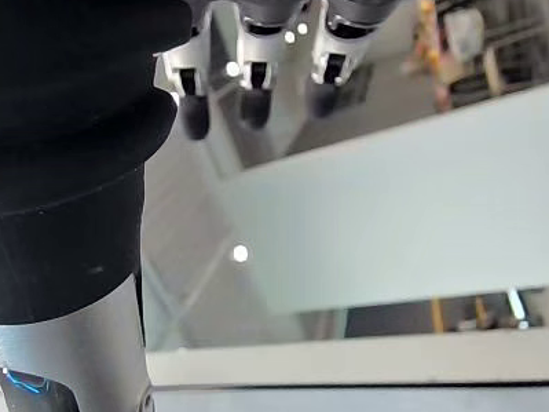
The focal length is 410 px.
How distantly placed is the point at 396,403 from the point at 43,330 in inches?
27.49

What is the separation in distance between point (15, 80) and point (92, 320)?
0.139 feet

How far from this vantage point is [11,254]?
57 mm

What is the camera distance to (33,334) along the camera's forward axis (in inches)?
2.59

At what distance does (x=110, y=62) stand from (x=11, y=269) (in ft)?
0.11

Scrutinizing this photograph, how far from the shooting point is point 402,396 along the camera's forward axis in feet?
2.16

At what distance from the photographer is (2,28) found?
39mm

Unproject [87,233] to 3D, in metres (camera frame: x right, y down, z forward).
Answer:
(-0.028, 0.004, 0.061)

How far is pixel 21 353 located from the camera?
0.221 feet

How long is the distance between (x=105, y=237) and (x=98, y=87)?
2.5 cm

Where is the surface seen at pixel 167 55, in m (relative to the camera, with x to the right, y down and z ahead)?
(-0.034, -0.047, 0.129)

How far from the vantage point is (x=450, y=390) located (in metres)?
0.63

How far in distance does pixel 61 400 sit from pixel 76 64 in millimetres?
60

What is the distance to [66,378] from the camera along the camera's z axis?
0.235 feet

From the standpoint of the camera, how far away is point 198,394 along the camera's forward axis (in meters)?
0.83

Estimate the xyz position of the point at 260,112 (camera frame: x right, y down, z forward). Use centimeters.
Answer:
(-0.6, -3.6, 16.1)

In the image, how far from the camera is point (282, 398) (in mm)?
749

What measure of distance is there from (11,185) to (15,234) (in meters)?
0.01
